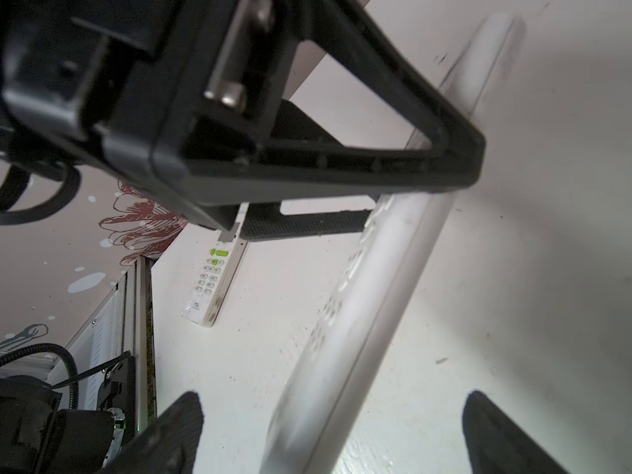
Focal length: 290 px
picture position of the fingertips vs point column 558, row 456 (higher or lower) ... Higher.
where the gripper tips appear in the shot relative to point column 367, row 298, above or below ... Below.
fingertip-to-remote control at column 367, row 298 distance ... 3.6cm.
